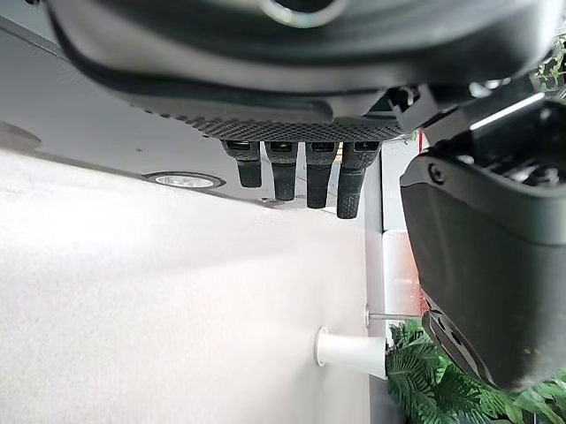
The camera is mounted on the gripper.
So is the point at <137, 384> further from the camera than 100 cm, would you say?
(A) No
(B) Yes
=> A
